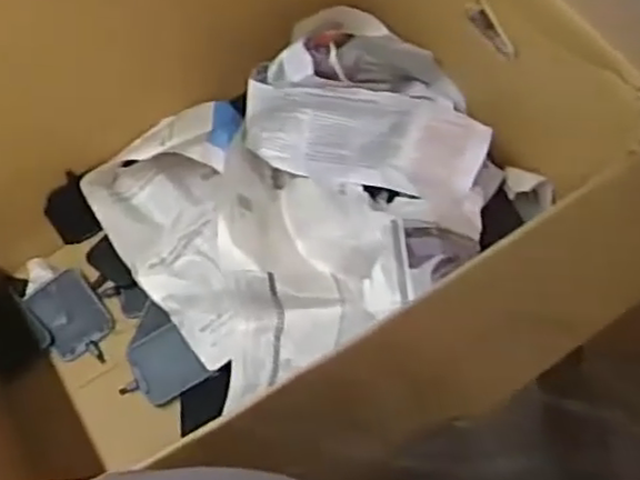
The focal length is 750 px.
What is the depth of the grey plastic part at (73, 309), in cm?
92.5
